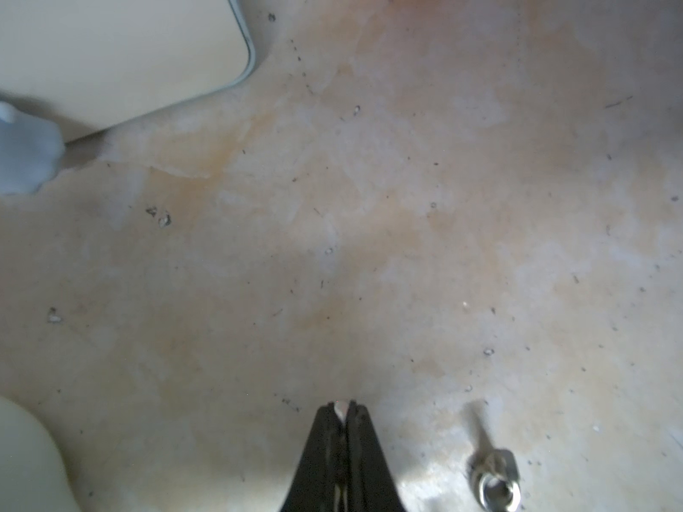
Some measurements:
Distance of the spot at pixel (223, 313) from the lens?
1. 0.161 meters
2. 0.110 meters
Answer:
2
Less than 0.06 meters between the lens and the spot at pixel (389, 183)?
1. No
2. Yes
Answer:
1
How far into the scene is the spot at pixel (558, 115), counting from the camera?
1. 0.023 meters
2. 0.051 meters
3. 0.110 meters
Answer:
3
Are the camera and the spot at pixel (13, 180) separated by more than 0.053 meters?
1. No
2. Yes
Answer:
2
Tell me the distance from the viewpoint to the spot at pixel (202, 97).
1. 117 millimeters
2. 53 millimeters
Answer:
1
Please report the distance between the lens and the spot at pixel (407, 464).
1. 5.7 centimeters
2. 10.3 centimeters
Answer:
2
